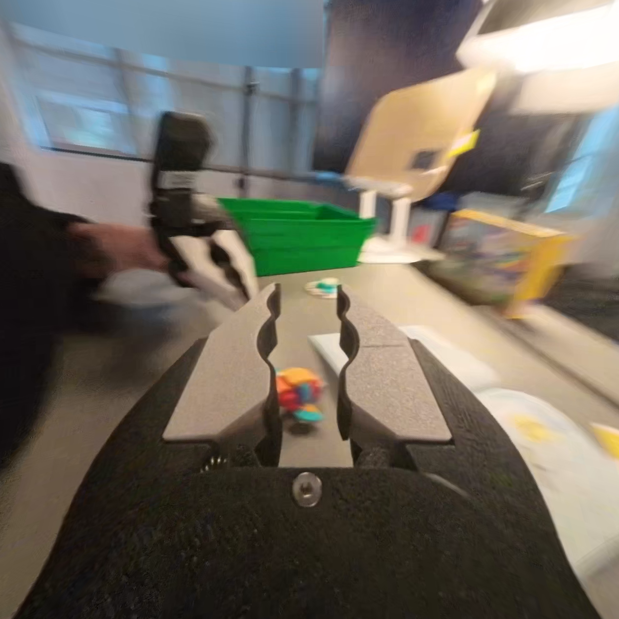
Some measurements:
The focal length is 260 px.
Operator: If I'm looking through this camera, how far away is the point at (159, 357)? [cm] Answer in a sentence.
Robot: It's 26.2 cm away.
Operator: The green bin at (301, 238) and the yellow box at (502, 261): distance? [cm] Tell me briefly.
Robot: About 34.7 cm apart.
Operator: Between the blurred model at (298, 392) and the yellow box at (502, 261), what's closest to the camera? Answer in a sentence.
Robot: I'd say the blurred model.
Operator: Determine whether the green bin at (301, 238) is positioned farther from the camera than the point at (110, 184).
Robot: no
